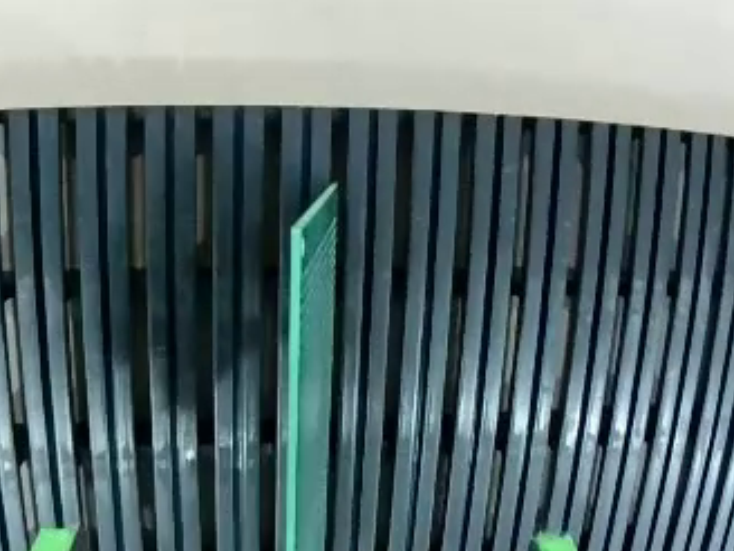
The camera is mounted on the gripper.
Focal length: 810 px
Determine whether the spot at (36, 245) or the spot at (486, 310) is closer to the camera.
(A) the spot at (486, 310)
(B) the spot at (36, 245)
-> B
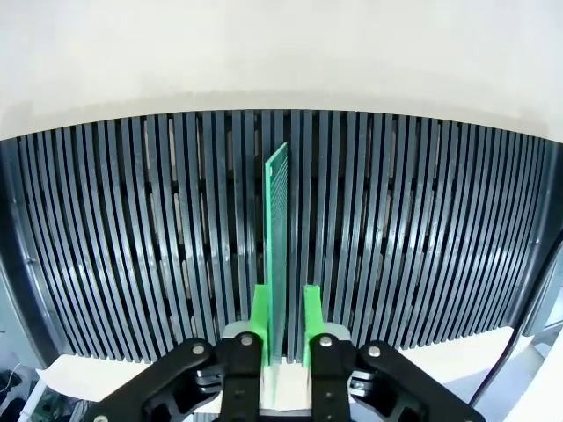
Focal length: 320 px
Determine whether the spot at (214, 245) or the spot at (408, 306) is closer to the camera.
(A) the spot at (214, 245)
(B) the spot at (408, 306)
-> A
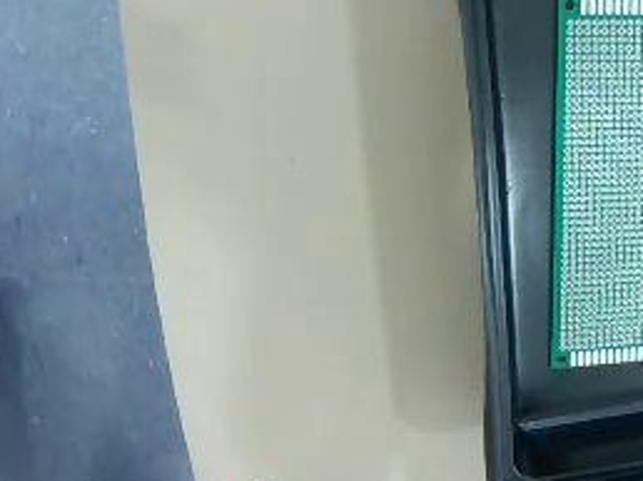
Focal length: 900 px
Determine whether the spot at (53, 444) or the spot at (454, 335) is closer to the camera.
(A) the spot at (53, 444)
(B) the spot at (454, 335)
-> B
